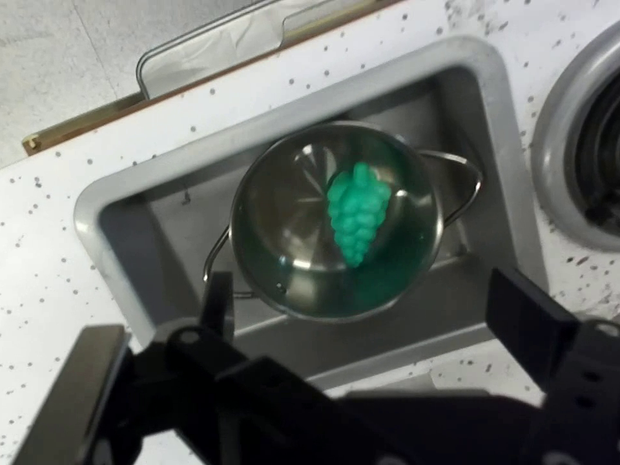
Let me know whether the green toy at 358,210 is farther from the camera than 16cm.
yes
Let me know whether pixel 568,290 is farther from the camera than 12cm.
yes
Let me know whether the silver pot at 281,188 is farther from the camera than 14cm.
yes
Let me know whether pixel 24,63 is farther from the camera than 200cm.
no
Let me know whether pixel 442,311 is farther from the camera than 60cm.
no
Let me know whether pixel 467,177 is farther from the camera than 59cm.
no
the depth at pixel 545,69 in centimeters? Number only.
25.2
40cm — is pixel 431,248 closer than that to the camera?
yes
